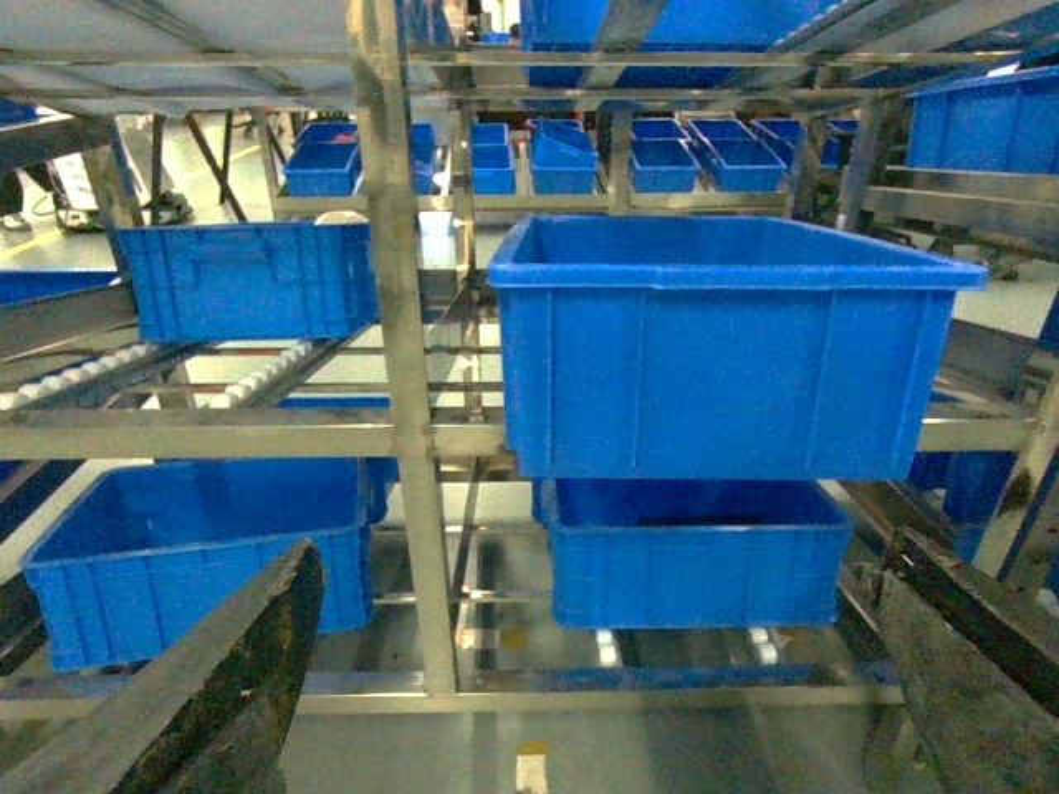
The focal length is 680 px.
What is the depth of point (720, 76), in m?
0.912
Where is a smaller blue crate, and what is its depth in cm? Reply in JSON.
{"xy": [649, 553], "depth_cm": 93.7}
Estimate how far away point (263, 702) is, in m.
0.082
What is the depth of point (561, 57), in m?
0.739
